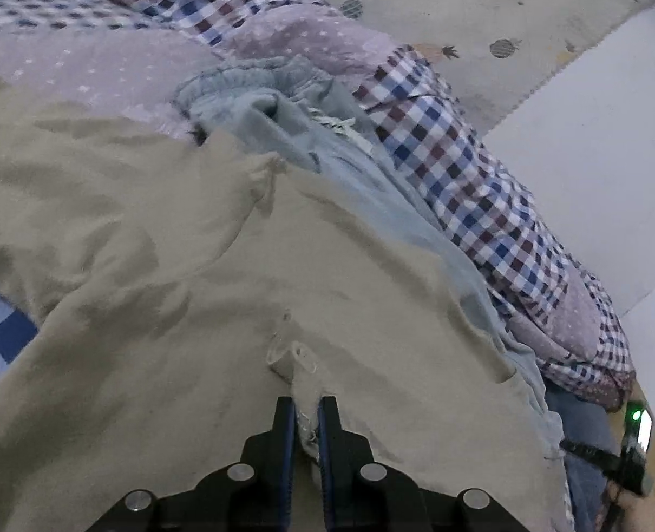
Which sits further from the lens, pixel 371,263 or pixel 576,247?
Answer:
pixel 576,247
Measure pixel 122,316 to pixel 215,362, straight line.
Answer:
~1.6 inches
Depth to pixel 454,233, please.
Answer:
~24.3 inches
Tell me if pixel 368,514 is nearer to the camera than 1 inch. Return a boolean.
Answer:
false
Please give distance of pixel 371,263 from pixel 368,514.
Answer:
~8.2 inches
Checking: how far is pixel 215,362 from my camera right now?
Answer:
~4.6 inches
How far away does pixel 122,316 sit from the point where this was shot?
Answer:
~3.6 inches
